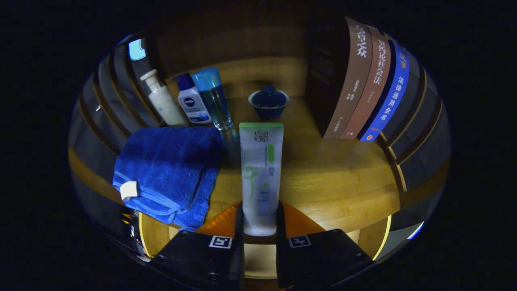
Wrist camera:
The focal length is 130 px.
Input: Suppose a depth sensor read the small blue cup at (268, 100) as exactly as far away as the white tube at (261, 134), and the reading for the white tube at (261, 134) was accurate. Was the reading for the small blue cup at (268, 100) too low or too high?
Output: too low
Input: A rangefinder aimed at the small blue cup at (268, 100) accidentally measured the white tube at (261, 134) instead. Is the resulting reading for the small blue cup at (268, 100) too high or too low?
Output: too low
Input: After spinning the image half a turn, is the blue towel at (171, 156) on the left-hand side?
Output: no
